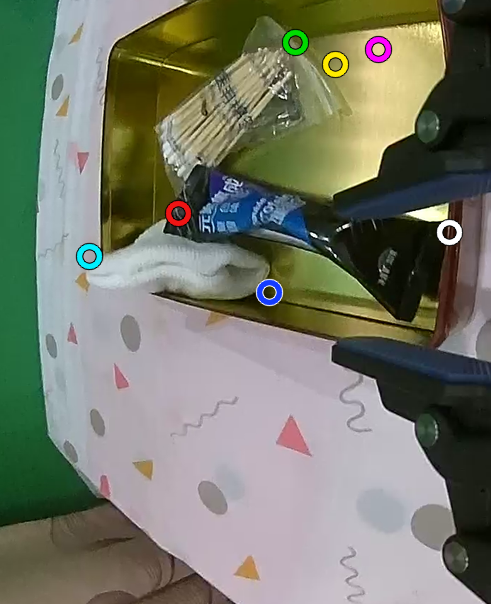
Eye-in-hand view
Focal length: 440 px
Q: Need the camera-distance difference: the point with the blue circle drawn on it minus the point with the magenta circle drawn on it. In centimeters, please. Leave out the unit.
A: 6.4
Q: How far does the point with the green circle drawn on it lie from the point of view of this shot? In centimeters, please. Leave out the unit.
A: 21.8
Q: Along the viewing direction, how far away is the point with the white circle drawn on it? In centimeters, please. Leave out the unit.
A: 14.4
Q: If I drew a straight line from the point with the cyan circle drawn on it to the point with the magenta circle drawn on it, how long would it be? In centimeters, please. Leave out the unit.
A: 32.3
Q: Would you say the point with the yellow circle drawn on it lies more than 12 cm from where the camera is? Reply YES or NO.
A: YES
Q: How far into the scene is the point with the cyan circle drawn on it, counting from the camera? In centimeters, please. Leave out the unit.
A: 40.7
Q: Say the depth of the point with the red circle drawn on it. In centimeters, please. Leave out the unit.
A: 26.1
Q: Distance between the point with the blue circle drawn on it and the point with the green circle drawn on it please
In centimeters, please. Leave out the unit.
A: 14.9
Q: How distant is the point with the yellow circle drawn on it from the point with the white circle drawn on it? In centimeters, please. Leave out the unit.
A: 12.4
